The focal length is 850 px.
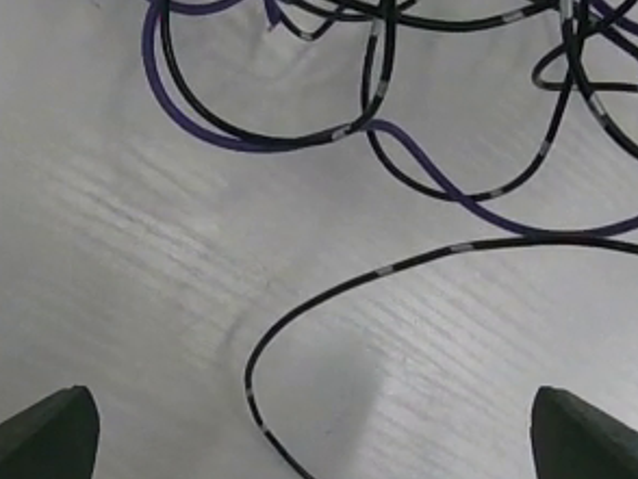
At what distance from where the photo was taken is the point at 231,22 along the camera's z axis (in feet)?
0.592

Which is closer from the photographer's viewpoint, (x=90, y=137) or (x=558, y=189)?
(x=90, y=137)

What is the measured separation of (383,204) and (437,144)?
0.062 feet

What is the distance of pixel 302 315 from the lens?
7.11 inches

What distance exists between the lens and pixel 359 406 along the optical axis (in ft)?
0.599

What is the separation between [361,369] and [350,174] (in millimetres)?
42

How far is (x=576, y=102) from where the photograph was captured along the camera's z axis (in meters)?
0.202

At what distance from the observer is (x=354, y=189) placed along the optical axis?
18.6 centimetres

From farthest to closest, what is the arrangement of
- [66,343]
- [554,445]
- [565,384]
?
[565,384]
[66,343]
[554,445]

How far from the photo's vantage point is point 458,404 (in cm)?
18.9

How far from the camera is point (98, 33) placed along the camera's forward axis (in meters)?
0.173

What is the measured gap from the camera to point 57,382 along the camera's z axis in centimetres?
16.6

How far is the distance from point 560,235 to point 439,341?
0.039m

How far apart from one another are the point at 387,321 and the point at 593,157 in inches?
2.53

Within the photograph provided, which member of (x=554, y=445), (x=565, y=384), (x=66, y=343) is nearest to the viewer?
(x=554, y=445)

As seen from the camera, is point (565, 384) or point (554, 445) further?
point (565, 384)

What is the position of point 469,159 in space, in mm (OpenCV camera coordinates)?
(34, -18, 194)

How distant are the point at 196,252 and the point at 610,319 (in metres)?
0.099

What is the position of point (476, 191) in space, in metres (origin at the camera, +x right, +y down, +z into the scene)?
(0.035, -0.010, 0.193)

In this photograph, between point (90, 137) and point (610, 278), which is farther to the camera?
point (610, 278)

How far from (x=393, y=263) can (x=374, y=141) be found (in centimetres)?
2.7

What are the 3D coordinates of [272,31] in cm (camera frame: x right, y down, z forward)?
(-1.0, -4.3, 18.3)

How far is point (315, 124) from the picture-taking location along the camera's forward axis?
184 millimetres
